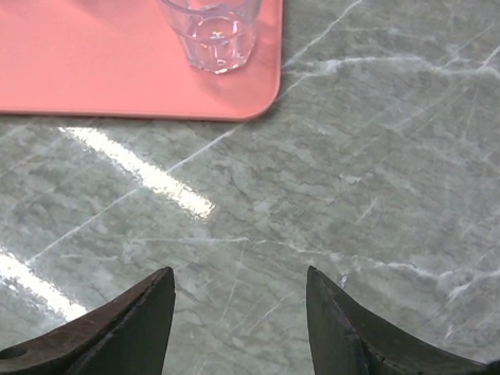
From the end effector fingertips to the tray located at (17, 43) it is 34.8 cm.
